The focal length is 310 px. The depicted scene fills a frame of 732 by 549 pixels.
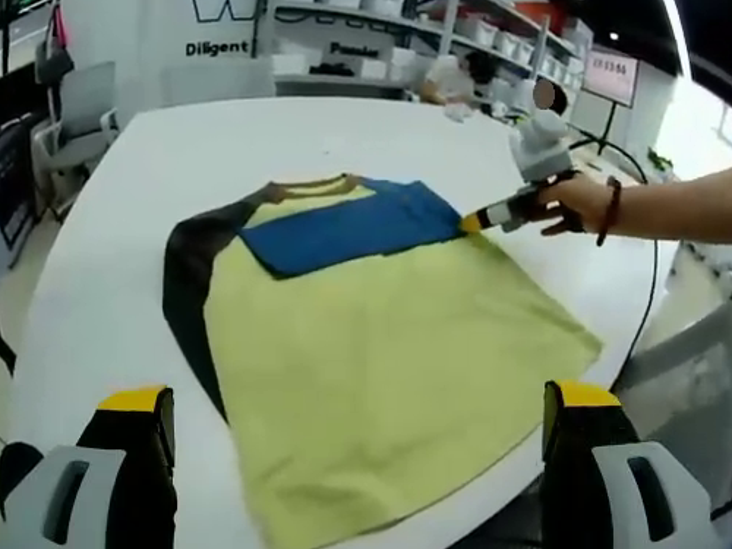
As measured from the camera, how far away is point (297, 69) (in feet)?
5.838

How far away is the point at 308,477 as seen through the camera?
16.6cm

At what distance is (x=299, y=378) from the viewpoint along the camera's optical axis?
223 millimetres

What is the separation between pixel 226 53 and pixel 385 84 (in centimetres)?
136.6

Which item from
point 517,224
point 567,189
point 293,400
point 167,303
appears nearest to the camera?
point 293,400

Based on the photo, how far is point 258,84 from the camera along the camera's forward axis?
971 mm

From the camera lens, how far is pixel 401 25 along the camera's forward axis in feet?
6.663

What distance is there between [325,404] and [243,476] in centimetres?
8.1

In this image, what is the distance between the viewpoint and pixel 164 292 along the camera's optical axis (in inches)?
9.85

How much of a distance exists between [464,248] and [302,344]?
0.245 m

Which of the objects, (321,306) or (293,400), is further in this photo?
(321,306)

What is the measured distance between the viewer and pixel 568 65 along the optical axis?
10.080 feet

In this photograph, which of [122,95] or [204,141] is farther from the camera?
[122,95]

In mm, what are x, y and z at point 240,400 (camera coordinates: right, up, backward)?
(-90, -93, -200)

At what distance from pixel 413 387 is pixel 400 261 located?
0.502 ft

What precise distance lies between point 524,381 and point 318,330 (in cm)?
19.3

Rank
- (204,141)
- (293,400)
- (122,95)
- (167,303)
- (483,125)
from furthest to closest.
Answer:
(122,95)
(483,125)
(204,141)
(167,303)
(293,400)

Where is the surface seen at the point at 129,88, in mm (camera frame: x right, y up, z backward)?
(-1795, 1365, -1509)

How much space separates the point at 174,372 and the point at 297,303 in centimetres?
12.5

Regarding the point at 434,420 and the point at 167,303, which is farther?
the point at 167,303

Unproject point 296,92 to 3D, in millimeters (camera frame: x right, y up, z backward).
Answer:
(-580, 1513, -2236)

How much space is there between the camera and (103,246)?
28.0 cm

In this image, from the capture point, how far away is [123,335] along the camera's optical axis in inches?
8.32
